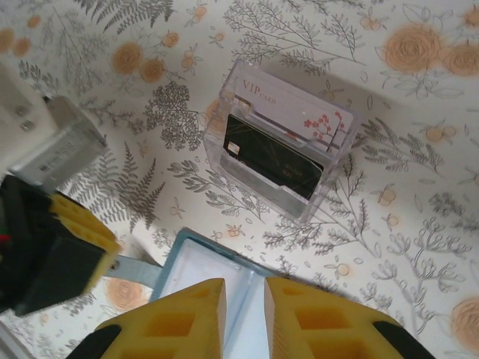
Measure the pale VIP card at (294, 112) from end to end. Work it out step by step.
Real size ≈ 8.4 cm
Edges: (236, 84), (335, 133)
Apparent size = √((335 − 236)² + (133 − 84)²) = 110 px
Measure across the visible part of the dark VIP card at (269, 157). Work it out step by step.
Real size ≈ 8.4 cm
Edges: (226, 132), (317, 184)
Apparent size = √((317 − 226)² + (184 − 132)²) = 105 px
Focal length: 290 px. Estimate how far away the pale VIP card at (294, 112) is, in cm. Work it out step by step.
Distance from the camera = focal length × real size ÷ apparent size = 290 × 8.4 ÷ 110 = 22.1 cm
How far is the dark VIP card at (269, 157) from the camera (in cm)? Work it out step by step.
Distance from the camera = focal length × real size ÷ apparent size = 290 × 8.4 ÷ 105 = 23.2 cm
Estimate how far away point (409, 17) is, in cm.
25.2
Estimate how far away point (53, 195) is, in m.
0.200
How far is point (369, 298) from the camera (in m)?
0.222
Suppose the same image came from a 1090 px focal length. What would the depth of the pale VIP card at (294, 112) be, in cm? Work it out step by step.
Distance from the camera = focal length × real size ÷ apparent size = 1090 × 8.4 ÷ 110 = 83.2 cm
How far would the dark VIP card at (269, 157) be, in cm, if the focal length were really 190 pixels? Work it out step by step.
Distance from the camera = focal length × real size ÷ apparent size = 190 × 8.4 ÷ 105 = 15.2 cm
